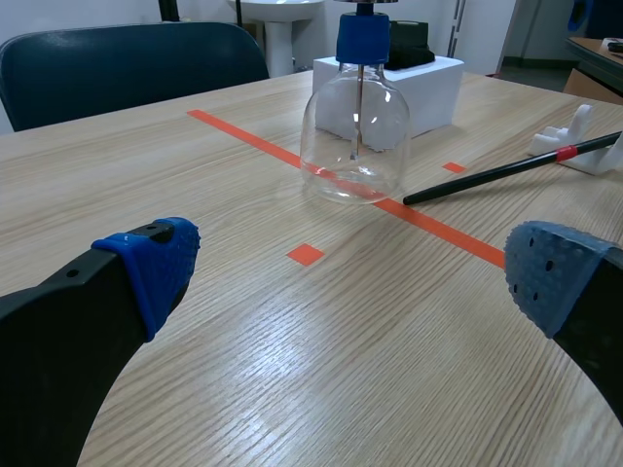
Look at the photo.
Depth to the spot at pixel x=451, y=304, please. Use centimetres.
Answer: approximately 23.9 cm
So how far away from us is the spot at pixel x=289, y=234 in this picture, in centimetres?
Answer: approximately 29.2 cm
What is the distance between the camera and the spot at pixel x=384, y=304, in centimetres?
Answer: approximately 23.7 cm
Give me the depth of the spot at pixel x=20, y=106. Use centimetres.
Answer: approximately 50.2 cm
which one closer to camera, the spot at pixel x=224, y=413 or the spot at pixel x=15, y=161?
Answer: the spot at pixel x=224, y=413
